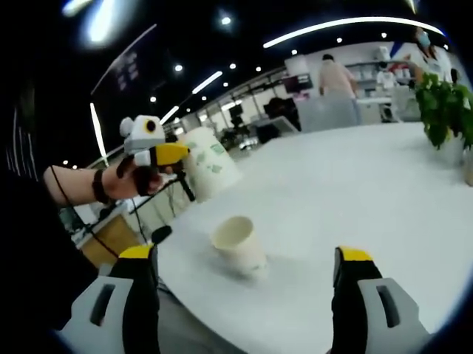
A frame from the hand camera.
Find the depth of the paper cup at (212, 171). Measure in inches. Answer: Approximately 6.8 in.
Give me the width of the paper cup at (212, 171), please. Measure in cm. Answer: Somewhere near 5.4 cm.
